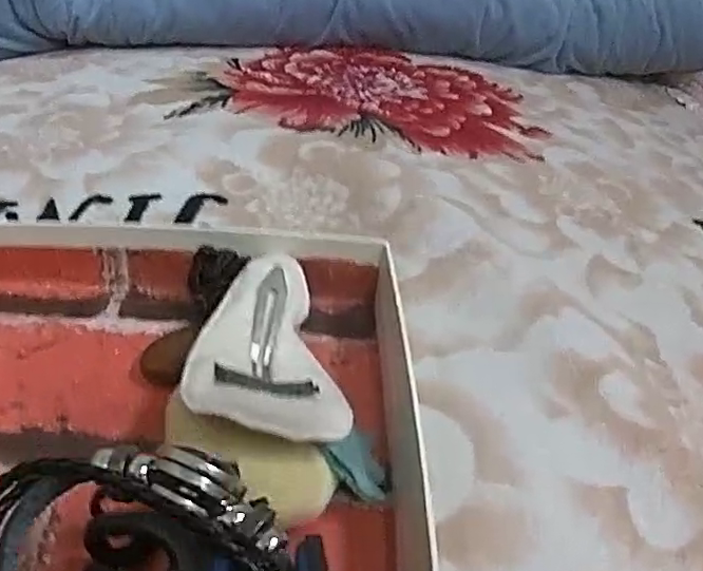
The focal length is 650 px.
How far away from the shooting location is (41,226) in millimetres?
268

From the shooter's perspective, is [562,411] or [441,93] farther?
[441,93]

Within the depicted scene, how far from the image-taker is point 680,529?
204 mm

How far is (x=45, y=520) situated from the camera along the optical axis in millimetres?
183

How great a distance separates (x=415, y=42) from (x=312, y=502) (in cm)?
55.8

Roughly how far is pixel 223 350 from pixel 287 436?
51 millimetres

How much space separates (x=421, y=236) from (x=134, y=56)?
15.98 inches

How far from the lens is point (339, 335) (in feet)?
0.90

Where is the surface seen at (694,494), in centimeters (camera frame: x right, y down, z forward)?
(13.5, 7.4, 21.7)

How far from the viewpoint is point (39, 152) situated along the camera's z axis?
1.295 ft

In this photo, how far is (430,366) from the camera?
10.28 inches

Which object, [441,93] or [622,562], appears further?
[441,93]

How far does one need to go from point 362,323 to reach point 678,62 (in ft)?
1.97

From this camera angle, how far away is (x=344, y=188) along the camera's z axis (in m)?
0.37

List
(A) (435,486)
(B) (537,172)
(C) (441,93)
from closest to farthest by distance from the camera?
(A) (435,486) < (B) (537,172) < (C) (441,93)

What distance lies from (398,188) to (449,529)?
209 mm

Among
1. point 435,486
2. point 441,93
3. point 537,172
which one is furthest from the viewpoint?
point 441,93

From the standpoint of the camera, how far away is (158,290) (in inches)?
11.22

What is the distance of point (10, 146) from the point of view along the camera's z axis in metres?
0.40

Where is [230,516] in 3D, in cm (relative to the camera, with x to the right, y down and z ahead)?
(-2.2, 4.3, 11.4)

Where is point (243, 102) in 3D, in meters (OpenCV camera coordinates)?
(-0.080, -0.144, 0.489)

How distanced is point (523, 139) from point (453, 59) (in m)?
0.21

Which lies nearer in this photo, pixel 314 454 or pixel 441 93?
pixel 314 454
